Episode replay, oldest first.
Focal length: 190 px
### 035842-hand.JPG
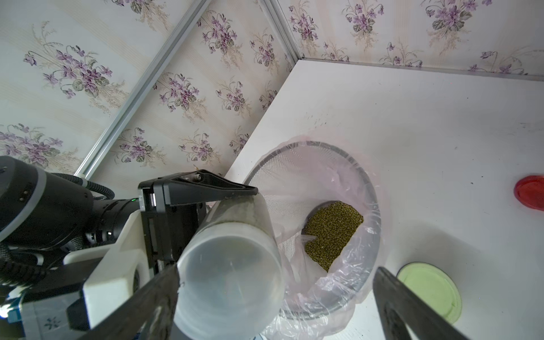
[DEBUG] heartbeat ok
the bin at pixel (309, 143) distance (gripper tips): 23 cm
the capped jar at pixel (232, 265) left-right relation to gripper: left
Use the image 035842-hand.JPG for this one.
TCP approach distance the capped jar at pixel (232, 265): 1 cm
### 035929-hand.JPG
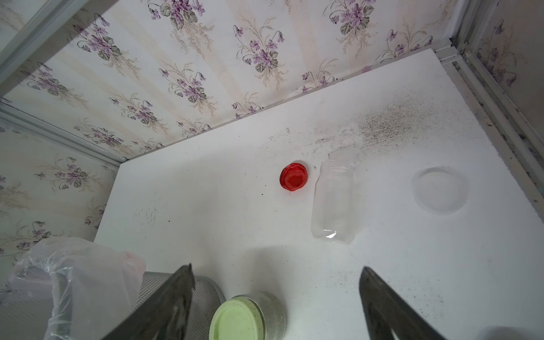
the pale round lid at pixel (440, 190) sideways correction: right: 28 cm
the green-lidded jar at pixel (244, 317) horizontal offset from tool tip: left: 4 cm
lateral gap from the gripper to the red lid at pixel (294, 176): right: 4 cm
